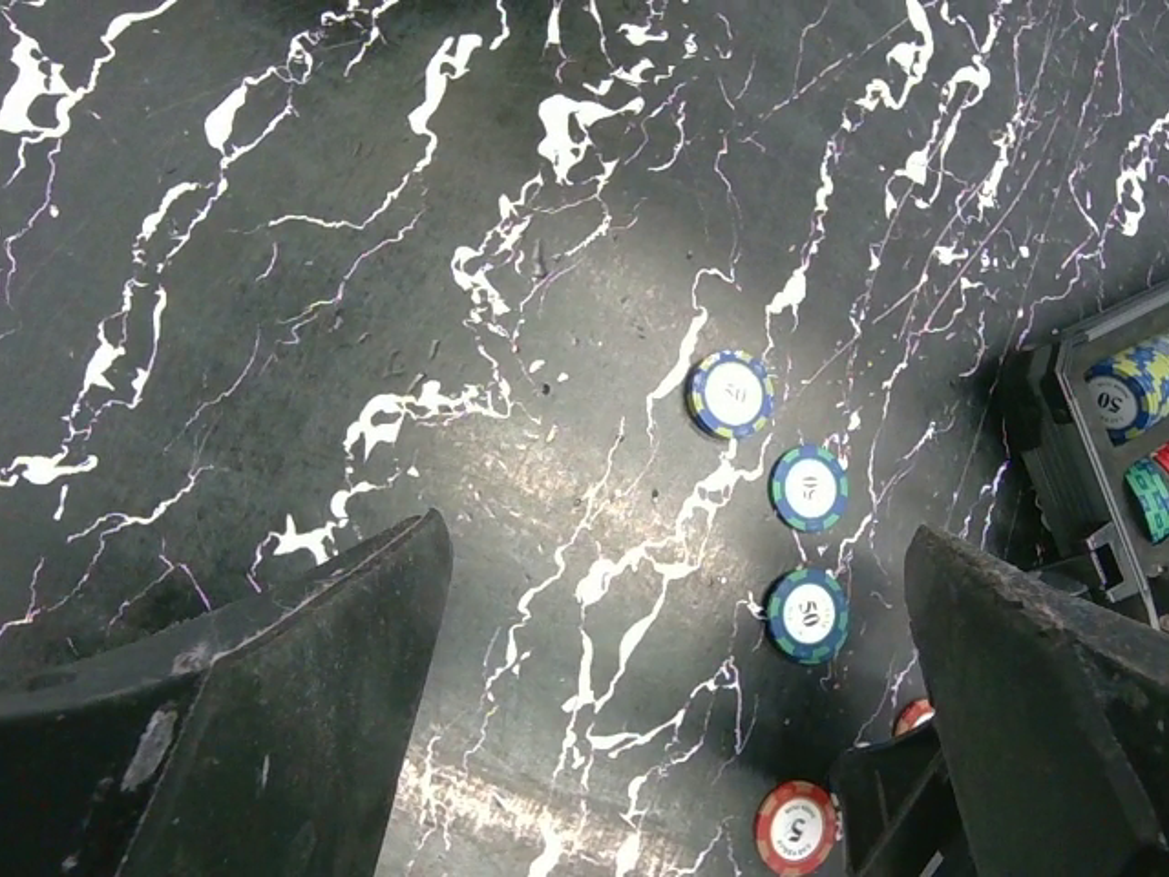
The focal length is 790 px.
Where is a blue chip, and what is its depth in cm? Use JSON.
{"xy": [808, 598], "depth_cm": 35.5}
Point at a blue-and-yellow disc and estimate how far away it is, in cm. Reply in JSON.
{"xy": [727, 384], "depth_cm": 35.2}
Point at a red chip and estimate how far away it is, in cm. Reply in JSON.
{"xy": [797, 813], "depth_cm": 34.7}
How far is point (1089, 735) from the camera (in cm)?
8.2
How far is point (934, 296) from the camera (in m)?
0.409
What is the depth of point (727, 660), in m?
0.345
